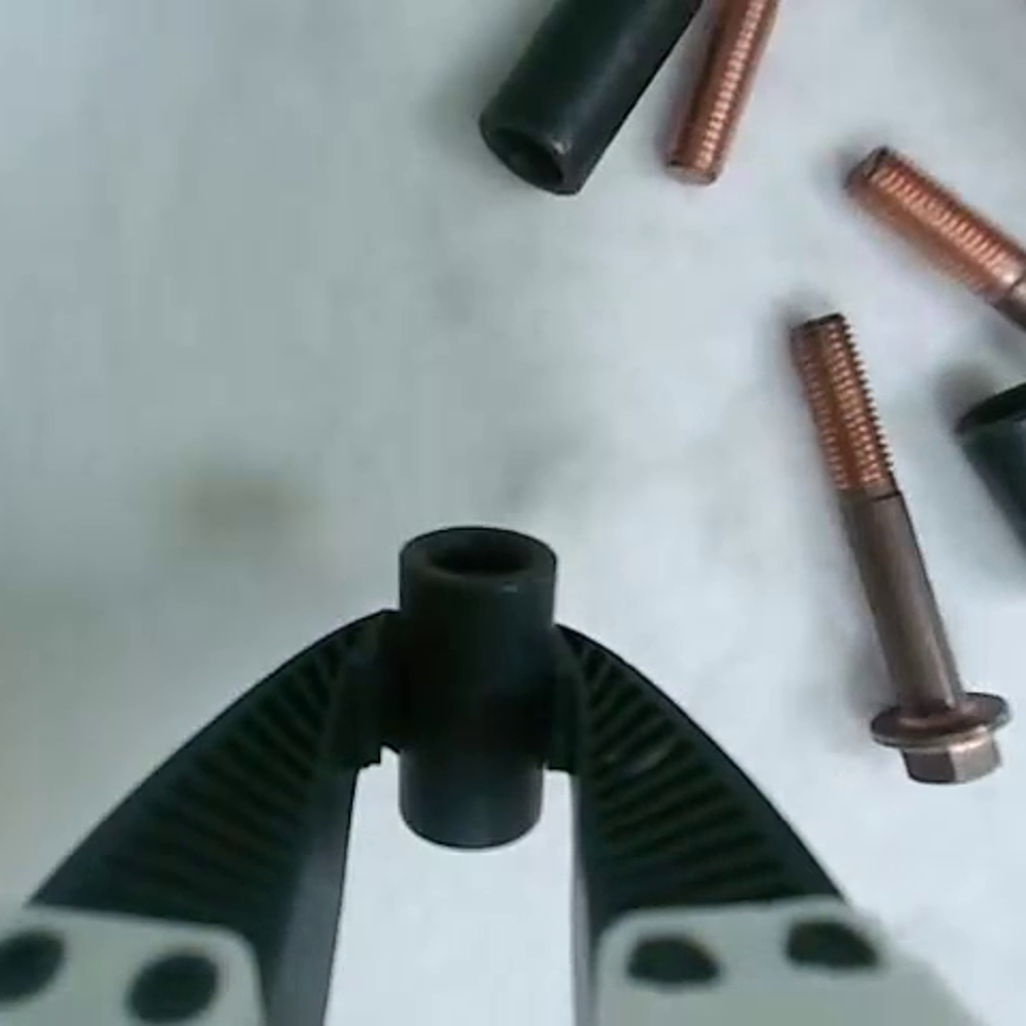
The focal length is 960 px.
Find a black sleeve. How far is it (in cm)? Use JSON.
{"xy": [477, 706], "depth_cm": 12.0}
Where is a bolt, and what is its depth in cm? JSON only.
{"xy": [883, 535], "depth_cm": 15.4}
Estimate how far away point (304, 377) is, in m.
0.147
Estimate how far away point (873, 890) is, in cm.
16.4
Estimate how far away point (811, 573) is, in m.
0.160
